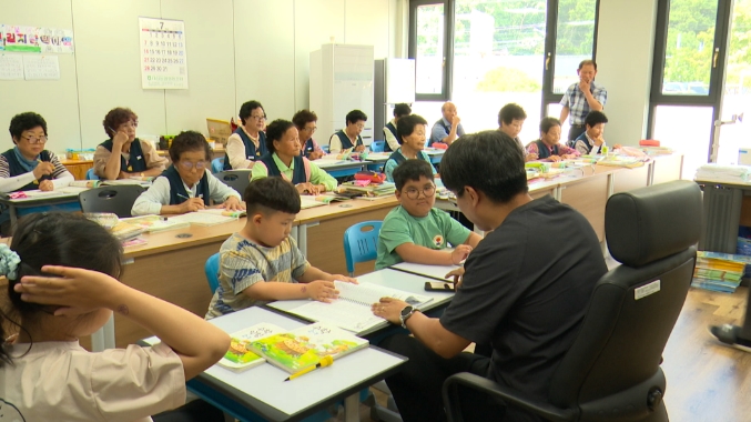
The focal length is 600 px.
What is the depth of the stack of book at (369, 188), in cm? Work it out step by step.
Endpoints: (337, 191), (395, 189)
Actual span ≈ 40.3 cm
Apparent span = √((395 − 337)² + (191 − 189)²) = 58 px
Distance = focal length × actual span / apparent span = 600 × 40.3 / 58 = 416.9 cm
